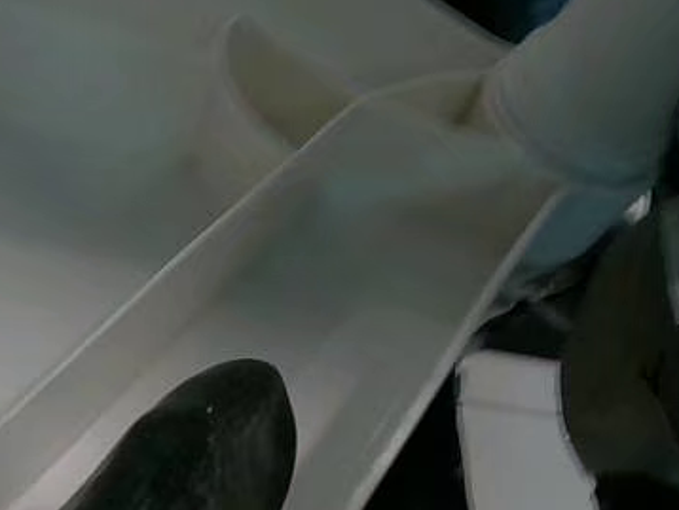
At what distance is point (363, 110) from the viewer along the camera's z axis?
0.578 feet

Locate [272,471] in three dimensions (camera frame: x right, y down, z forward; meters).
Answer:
(-0.008, 0.025, 0.089)

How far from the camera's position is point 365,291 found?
6.80 inches

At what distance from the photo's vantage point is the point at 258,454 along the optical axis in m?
0.084

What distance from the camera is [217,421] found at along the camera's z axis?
78mm

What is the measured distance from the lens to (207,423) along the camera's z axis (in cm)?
7.6

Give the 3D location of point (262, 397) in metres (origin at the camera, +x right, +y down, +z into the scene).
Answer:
(-0.009, 0.016, 0.089)

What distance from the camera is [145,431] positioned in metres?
0.074

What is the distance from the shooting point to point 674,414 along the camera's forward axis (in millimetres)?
98

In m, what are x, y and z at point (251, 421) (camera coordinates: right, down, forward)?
(-0.009, 0.018, 0.083)

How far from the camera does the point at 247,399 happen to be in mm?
85

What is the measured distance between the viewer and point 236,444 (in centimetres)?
7.8
